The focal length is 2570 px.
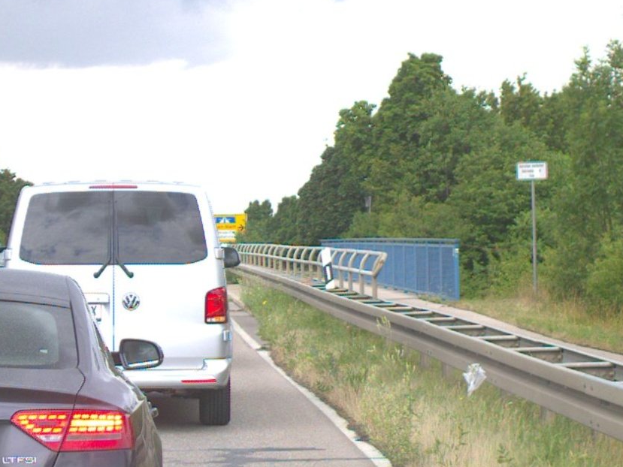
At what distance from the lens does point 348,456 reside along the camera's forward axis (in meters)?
18.1

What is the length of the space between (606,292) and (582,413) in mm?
29622

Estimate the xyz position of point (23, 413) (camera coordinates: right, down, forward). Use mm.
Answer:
(-993, 617, 8849)

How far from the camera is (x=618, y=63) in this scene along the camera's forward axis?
150ft

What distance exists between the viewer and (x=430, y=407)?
19.7 meters

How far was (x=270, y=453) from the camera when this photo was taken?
1829 cm

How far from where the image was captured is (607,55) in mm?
46334

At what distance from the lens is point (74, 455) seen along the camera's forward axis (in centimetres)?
888

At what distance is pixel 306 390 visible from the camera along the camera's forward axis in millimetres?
25283

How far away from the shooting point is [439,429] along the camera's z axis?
57.7 feet

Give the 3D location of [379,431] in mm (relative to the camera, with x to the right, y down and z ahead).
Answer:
(523, 1531, 20091)

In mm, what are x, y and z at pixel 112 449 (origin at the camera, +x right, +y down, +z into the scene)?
(-689, 745, 8898)

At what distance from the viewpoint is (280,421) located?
2116 cm
